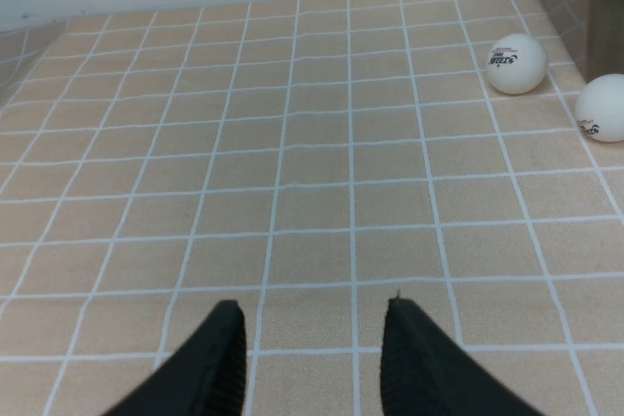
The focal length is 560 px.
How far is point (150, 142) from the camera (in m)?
0.401
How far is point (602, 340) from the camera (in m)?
0.252
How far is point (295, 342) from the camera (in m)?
0.268
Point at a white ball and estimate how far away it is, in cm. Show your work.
Position in the image: (613, 103)
Opposite edges: (611, 74), (611, 141)
Size in the image = 141 − 74 = 67 px
Physical size ≈ 3.9 cm
Depth = focal length × physical size / size in the image = 560 × 3.9 / 67 = 32.6 cm
